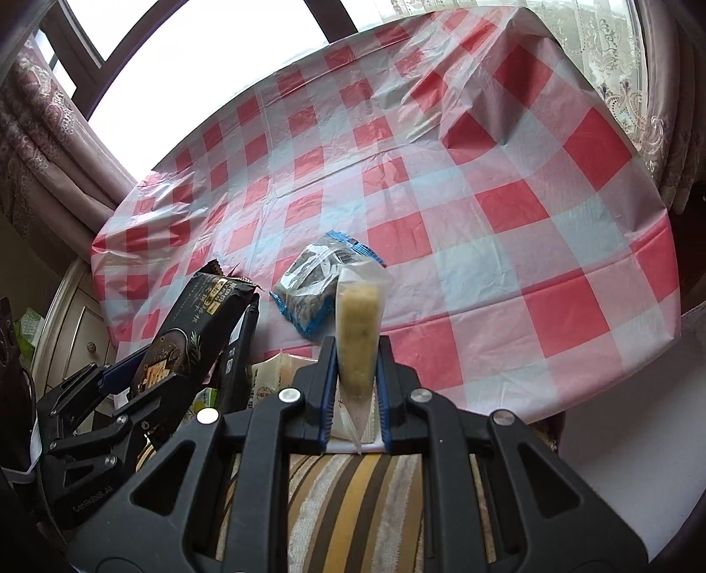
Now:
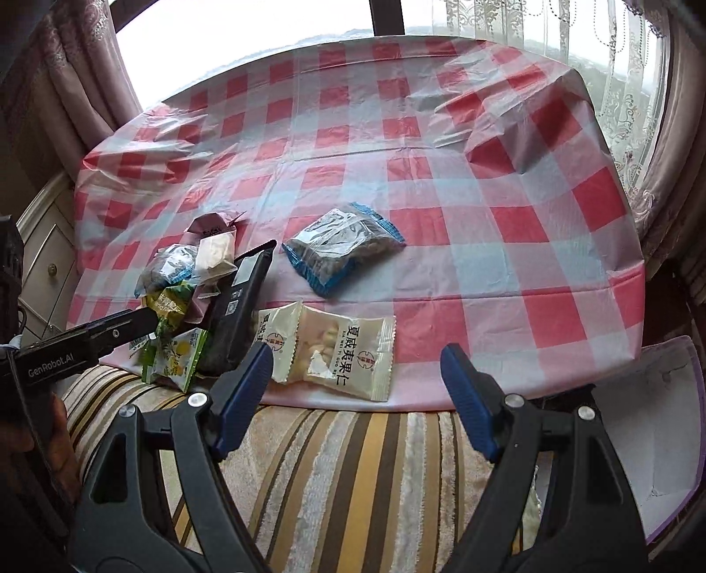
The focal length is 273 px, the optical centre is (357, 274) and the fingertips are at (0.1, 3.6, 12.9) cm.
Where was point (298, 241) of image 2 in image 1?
[281, 287]
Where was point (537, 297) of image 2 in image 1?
[542, 293]
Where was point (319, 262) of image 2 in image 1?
[297, 307]
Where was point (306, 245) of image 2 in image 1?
[286, 291]
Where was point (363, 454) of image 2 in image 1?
[345, 500]
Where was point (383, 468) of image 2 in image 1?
[362, 514]
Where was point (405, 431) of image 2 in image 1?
[391, 475]
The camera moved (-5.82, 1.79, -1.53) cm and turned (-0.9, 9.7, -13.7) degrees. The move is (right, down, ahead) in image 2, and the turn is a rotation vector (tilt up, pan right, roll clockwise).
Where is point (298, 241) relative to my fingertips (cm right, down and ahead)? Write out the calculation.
In image 1: (281, 287)
Lens distortion: small
Corrected for the turn = (281, 287) rotated by (0.9, -9.7, 13.7) degrees = (228, 258)
Shift in x = 228 − 298 = -70 px
Pixels from centre = 228 − 357 = -129 px
Depth = (focal length × move right − pixels from centre × move ahead) / shift = (273 × (-5.82) − (-129) × (-1.53)) / (-70) = (-1588.86 − 197.37) / (-70) = -1786.23 / (-70) = 25.5 cm
Right of the camera = (x − centre x) × depth / focal length = (298 − 357) × 25.5 / 273 = -5.5 cm
Down from the camera = (y − centre y) × depth / focal length = (241 − 274) × 25.5 / 273 = -3.1 cm
Offset = (right, down, depth) − fingertips = (-5.5, -3.1, 25.5) − (0.1, 3.6, 12.9) = (-5.6, -6.7, 12.6) cm
Between the fingers? no
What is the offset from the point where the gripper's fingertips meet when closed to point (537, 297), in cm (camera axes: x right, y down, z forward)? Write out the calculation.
In image 1: (542, 293)
Lens distortion: too large to triangulate
Depth by eye ≈ 19.6 cm
Right of the camera ≈ 15.4 cm
Down from the camera ≈ 2.0 cm
Offset = (right, down, depth) − fingertips = (15.4, 2.0, 19.6) − (0.1, 3.6, 12.9) = (15.3, -1.6, 6.7) cm
Between the fingers? no
